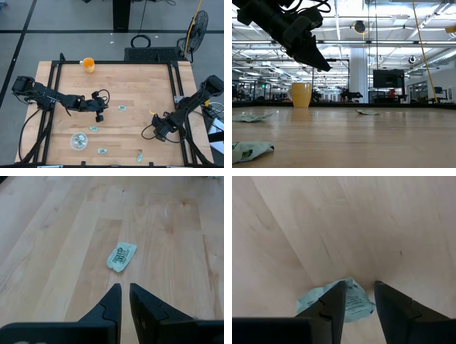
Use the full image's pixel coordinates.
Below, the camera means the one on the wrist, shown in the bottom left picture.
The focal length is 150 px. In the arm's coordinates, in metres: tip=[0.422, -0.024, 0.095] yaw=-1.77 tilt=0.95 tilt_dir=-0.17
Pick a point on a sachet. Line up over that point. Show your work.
Sachet: at (121, 256)
Spot straight below the gripper: (122, 320)
Error right in the image ≈ 0.003 m
Error up in the image ≈ 0.096 m
Image right, in the arm's axes = (cos(yaw), sin(yaw)) = (cos(-1.77), sin(-1.77)) = (-0.198, -0.980)
Image up, in the arm's axes = (-sin(yaw), cos(yaw)) = (0.980, -0.198)
Move = error right * image right + error up * image up = 0.003 * (-0.198, -0.980) + 0.096 * (0.980, -0.198) = (0.093, -0.022) m
Target = tip + move = (0.422, -0.024) + (0.093, -0.022) = (0.515, -0.046) m
Distance to move = sqrt(0.093^2 + (-0.022)^2) = 0.096 m
Lined up already (within 0.02 m)? 0.096 >= 0.02, so no
